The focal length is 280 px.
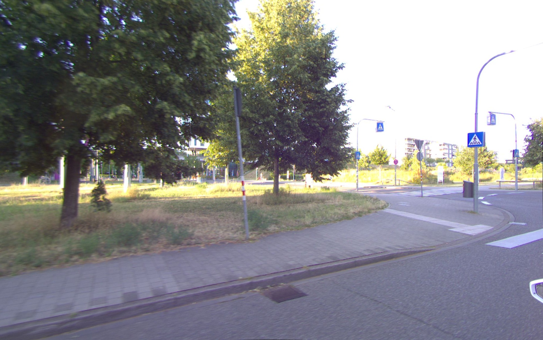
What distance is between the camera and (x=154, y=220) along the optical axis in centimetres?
753

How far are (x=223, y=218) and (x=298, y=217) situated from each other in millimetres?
2300

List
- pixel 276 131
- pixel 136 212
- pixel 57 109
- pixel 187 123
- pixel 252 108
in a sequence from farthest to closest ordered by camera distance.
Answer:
pixel 276 131 → pixel 252 108 → pixel 136 212 → pixel 187 123 → pixel 57 109

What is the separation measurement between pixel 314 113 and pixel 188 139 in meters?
6.73

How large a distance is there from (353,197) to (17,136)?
13536 millimetres

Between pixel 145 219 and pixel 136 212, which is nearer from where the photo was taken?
pixel 145 219

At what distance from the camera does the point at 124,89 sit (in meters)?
4.99

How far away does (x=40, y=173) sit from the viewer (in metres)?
7.33

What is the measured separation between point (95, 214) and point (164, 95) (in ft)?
11.4

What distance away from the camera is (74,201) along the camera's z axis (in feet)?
21.3

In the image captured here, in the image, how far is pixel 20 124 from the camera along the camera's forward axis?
4.55 metres

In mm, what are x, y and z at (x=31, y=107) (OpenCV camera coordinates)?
(-4163, -1061, 4786)

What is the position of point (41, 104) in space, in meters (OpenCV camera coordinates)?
(-4.25, -1.18, 5.10)

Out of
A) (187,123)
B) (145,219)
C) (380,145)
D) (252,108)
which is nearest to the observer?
(145,219)

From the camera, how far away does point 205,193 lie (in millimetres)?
17735

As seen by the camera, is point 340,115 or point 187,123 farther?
point 340,115

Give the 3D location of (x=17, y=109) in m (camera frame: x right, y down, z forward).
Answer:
(-4.16, -0.98, 4.53)

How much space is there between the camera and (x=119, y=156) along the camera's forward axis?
641 centimetres

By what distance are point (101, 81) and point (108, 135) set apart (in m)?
1.01

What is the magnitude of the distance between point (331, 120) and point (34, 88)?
418 inches

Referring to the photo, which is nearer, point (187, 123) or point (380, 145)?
point (187, 123)

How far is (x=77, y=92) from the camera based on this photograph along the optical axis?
485 cm

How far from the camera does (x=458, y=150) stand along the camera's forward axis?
152 ft
